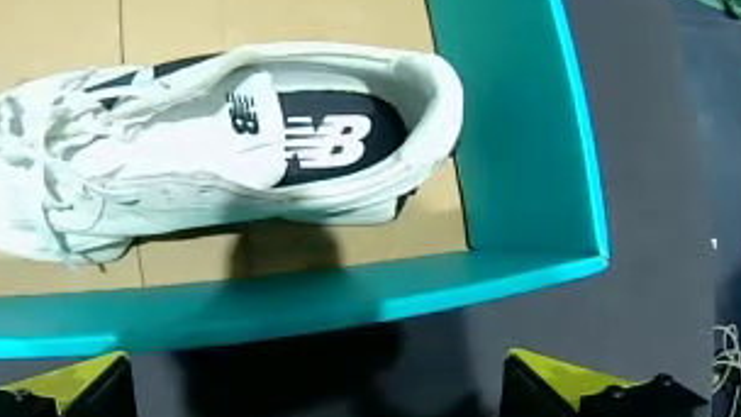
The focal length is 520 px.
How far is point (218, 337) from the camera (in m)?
0.173
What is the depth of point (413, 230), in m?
0.326
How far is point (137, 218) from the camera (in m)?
0.227
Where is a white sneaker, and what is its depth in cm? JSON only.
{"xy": [71, 164], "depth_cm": 22.3}
